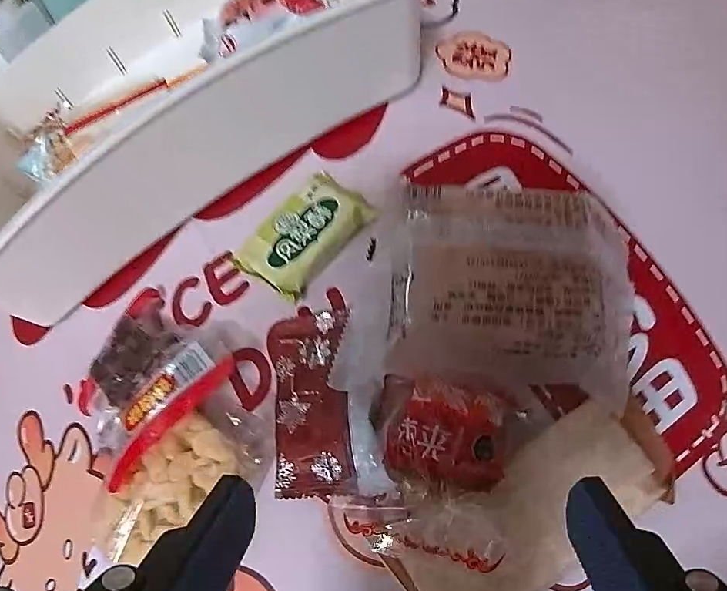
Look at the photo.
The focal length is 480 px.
Query: What's the range from the camera to the spot at column 609, row 528?
Result: The distance between the lens and the spot at column 609, row 528 is 8.1 cm.
Query: What is the distance between the spot at column 59, row 500 and the spot at column 593, row 225, measured point to point?
Result: The estimated distance from the spot at column 593, row 225 to the spot at column 59, row 500 is 31.6 cm.
Query: Quick one: the spot at column 593, row 225 or the spot at column 496, row 36, which is farther out from the camera?
Result: Given the spot at column 496, row 36 and the spot at column 593, row 225, the farther one from the lens is the spot at column 496, row 36.
Query: How much distance separates the camera from the spot at column 59, row 500?
Result: From the viewpoint of this photo, the spot at column 59, row 500 is 21.8 cm away.
Query: The spot at column 537, row 215 or the spot at column 238, row 543, which one's closer?
Result: The nearer to the camera, of the spot at column 238, row 543 and the spot at column 537, row 215, is the spot at column 238, row 543.
Query: Estimate the distance that separates the spot at column 537, row 215 and the spot at column 496, row 36.
Result: The distance separating the spot at column 537, row 215 and the spot at column 496, row 36 is roughly 19.2 cm.
Query: Distance of the spot at column 77, row 582 relative to the spot at column 238, row 543?
Result: Going straight from the spot at column 238, row 543 to the spot at column 77, row 582 covers 19.4 cm.
